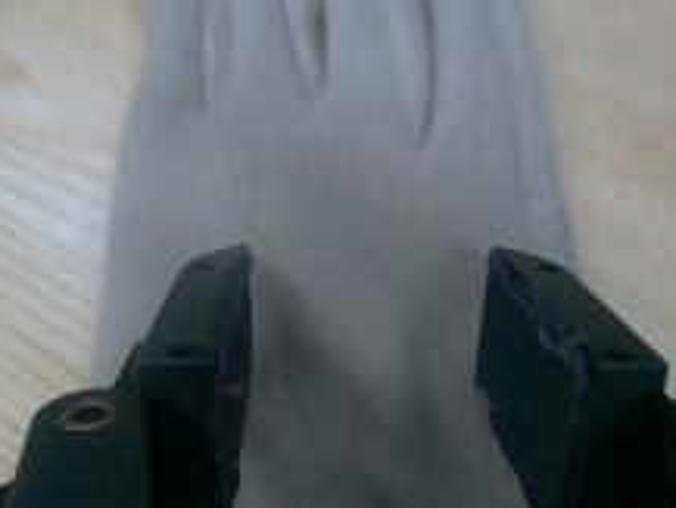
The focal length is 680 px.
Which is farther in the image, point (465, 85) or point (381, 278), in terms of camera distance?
point (465, 85)

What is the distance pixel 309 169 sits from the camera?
12.8cm

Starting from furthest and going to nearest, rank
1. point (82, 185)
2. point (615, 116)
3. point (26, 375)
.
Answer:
point (615, 116) > point (82, 185) > point (26, 375)

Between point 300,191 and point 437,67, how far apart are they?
0.048m

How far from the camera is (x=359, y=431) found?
9.9 centimetres

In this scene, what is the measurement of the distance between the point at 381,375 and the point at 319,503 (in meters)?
0.021

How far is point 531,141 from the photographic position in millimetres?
142

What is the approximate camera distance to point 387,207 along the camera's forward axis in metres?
0.123

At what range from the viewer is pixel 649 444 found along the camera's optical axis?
0.237 feet

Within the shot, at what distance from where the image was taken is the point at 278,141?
0.133m

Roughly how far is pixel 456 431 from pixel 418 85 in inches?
3.05

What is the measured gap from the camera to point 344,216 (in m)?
0.121

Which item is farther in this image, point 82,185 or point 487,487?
point 82,185

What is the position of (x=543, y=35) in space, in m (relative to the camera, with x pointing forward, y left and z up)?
(0.171, -0.050, 0.054)

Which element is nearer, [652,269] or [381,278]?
[381,278]

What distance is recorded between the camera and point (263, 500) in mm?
94

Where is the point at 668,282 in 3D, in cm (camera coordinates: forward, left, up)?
(13.9, -6.6, -0.6)

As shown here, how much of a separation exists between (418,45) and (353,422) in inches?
3.64

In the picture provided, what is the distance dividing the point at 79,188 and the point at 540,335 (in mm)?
98

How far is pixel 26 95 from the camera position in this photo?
0.486 ft

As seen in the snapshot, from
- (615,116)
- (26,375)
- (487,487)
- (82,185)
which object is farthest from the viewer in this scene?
(615,116)

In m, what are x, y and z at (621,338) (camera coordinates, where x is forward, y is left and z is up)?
(0.074, -0.030, -0.009)

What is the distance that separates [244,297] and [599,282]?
7.9 centimetres
